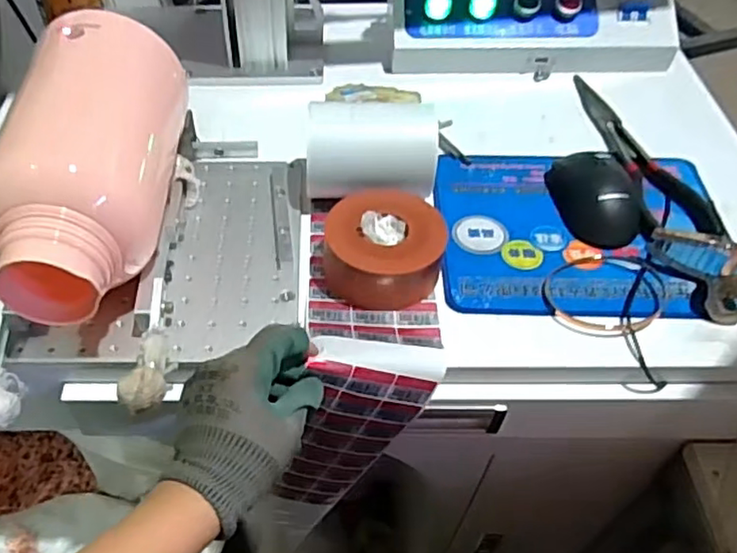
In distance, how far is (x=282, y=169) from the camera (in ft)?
1.970

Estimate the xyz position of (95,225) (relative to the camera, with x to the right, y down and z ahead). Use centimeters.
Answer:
(-18.9, -3.5, 42.0)

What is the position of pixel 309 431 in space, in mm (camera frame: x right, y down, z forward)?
(-50, 128, 501)

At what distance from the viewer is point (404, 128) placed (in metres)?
0.558

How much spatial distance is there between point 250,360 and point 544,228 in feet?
1.021

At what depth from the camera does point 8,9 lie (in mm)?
1097

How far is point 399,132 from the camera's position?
0.558 meters

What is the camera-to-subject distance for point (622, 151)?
0.650m

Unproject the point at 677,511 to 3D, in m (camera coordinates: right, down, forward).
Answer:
(0.278, 0.216, 0.581)

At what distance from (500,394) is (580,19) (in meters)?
0.466

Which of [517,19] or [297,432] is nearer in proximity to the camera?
[297,432]

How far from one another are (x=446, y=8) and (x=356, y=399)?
1.546ft

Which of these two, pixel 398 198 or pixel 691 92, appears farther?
pixel 691 92

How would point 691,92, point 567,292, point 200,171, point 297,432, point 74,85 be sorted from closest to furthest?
point 297,432, point 74,85, point 567,292, point 200,171, point 691,92

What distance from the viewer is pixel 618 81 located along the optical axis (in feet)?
2.458

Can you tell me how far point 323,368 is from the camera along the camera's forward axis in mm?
445

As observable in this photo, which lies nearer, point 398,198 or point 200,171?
point 398,198

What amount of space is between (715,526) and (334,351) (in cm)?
35.5

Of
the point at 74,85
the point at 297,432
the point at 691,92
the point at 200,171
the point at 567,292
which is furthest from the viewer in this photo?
the point at 691,92

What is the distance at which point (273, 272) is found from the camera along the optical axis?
52.1cm

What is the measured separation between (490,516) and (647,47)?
547 millimetres

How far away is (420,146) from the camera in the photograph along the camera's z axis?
1.852 feet

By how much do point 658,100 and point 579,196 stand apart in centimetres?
22.2
